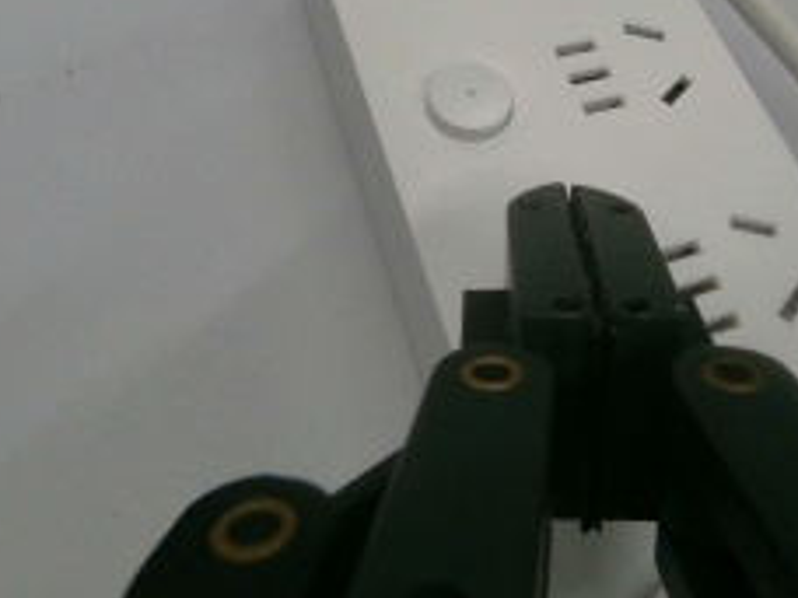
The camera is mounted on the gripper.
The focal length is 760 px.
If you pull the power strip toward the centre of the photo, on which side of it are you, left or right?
Left

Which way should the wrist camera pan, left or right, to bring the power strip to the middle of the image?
Right

